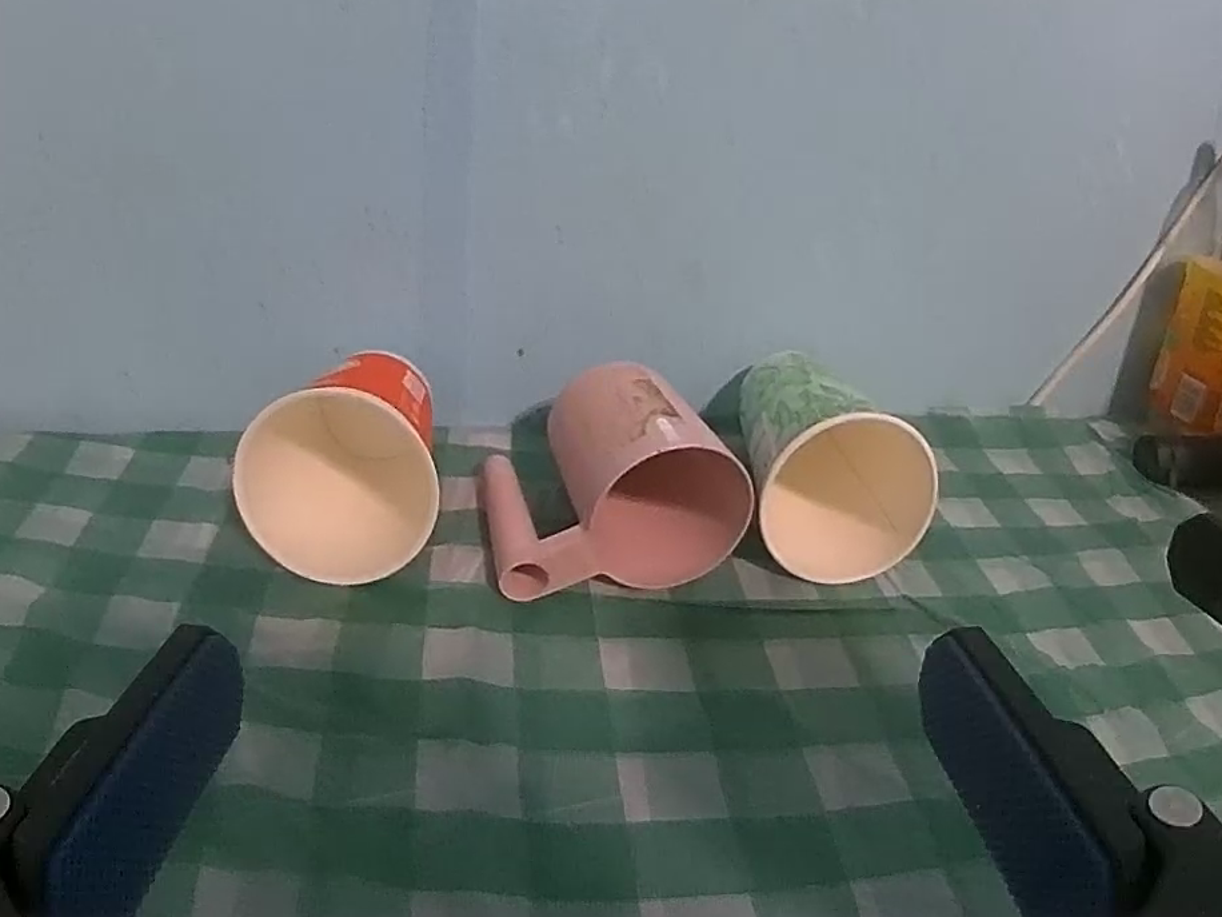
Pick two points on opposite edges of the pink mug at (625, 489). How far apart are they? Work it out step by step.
True size ≈ 11.1 cm
Edges: (510, 598), (700, 420)
Apparent size = √((700 - 510)² + (598 - 420)²) = 260 px
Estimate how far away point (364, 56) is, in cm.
37.0
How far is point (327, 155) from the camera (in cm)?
39.0
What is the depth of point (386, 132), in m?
0.391
